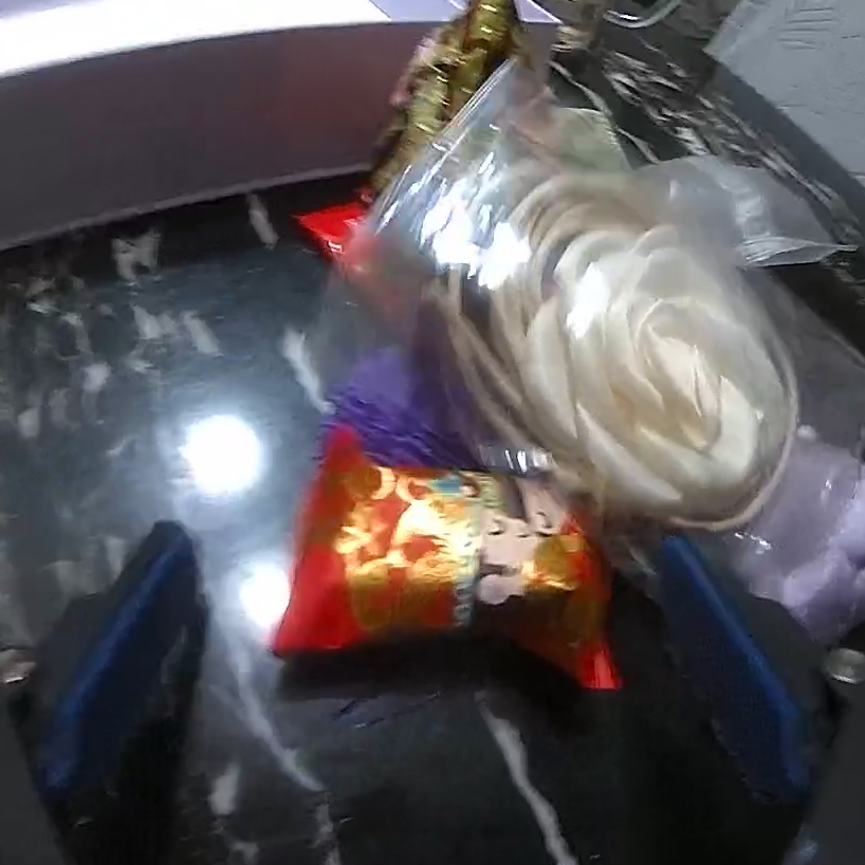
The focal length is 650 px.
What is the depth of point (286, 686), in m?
0.115
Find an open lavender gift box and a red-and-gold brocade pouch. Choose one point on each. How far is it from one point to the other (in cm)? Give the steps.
Open lavender gift box: pixel (172, 58), depth ~ 15.6 cm
Red-and-gold brocade pouch: pixel (447, 568), depth ~ 10.5 cm
Gap in the image plane ~ 13.7 cm
Depth gap = 15.6 - 10.5 = 5.1 cm
Straight-line distance = sqrt(gap in the image plane**2 + depth gap**2) = sqrt(13.7**2 + 5.1**2) = 14.6 cm
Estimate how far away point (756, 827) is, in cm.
10.4
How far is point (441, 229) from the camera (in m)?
0.117
